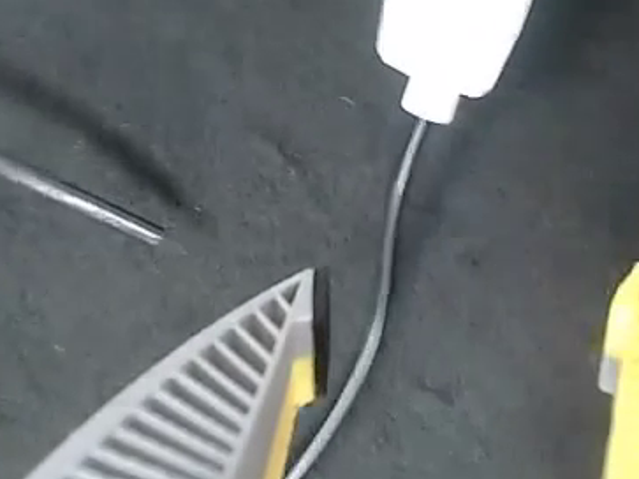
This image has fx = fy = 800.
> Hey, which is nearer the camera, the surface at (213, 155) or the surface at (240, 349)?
The nearer to the camera, of the surface at (213, 155) and the surface at (240, 349), is the surface at (240, 349).
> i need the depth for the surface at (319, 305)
As far as I can tell, the surface at (319, 305) is 5.0 in from the camera.
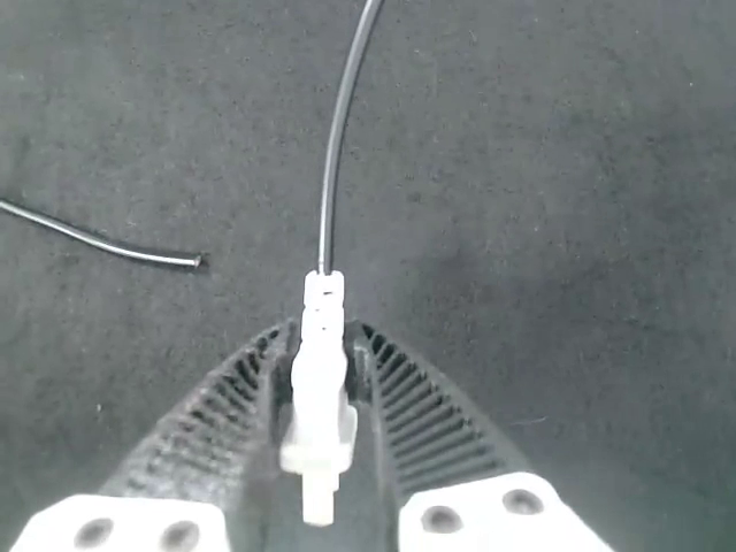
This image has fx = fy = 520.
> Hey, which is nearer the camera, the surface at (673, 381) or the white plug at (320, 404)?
The nearer to the camera, of the surface at (673, 381) and the white plug at (320, 404), is the white plug at (320, 404).
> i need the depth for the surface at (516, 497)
As far as I can tell, the surface at (516, 497) is 3.1 in from the camera.
